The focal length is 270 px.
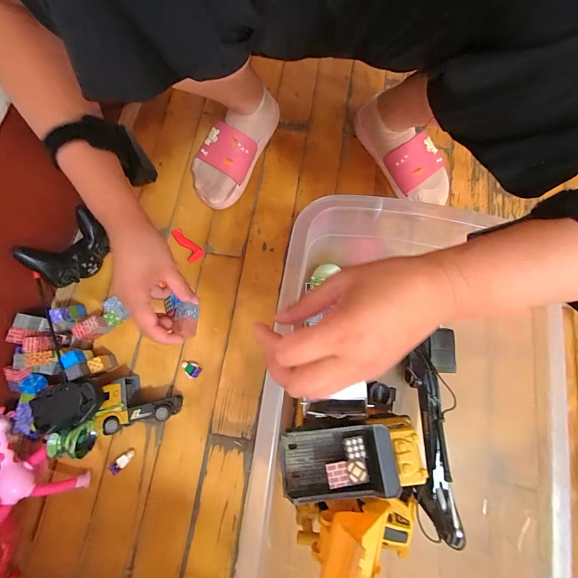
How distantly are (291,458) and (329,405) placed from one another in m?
0.070

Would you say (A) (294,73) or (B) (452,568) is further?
(A) (294,73)

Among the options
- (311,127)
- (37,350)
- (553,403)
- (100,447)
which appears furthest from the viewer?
(311,127)

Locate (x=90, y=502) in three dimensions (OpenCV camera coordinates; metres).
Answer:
(-0.298, 0.321, 0.404)

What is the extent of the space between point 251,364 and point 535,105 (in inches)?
17.34

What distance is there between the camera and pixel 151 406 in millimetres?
398

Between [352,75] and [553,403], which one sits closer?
[553,403]

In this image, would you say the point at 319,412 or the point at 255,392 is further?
the point at 255,392

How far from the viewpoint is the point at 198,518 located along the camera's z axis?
15.90 inches

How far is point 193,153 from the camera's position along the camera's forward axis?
0.552m

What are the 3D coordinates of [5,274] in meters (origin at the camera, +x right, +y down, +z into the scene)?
(-0.400, -0.021, 0.379)

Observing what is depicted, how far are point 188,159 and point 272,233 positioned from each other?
0.239m

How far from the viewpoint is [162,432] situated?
429mm

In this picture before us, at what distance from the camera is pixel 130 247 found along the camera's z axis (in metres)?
0.280

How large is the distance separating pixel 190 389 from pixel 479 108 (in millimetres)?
509

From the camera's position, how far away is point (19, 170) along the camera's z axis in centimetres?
37.2

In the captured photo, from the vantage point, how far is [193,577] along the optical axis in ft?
1.263

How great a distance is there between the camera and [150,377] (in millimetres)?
446

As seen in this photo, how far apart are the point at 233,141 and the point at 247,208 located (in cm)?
11.5

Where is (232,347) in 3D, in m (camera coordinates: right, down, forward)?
(-0.098, 0.099, 0.460)

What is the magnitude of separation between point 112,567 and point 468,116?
71.5 cm

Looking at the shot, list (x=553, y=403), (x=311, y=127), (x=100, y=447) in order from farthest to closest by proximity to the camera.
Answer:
(x=311, y=127) > (x=100, y=447) > (x=553, y=403)

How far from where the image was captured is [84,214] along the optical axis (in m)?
0.443
